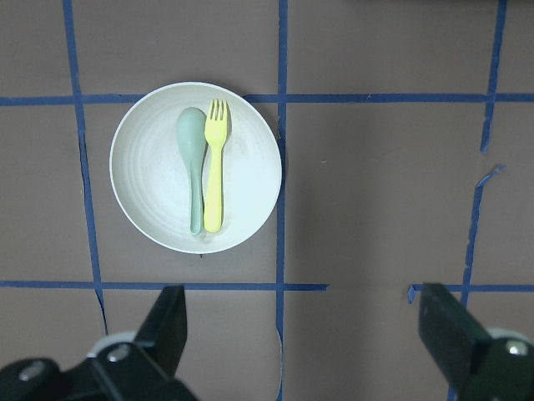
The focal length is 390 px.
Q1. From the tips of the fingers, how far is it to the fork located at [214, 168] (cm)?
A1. roughly 32.0 cm

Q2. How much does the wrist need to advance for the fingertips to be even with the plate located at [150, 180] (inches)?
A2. roughly 12.5 in

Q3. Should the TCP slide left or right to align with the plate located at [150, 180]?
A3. left

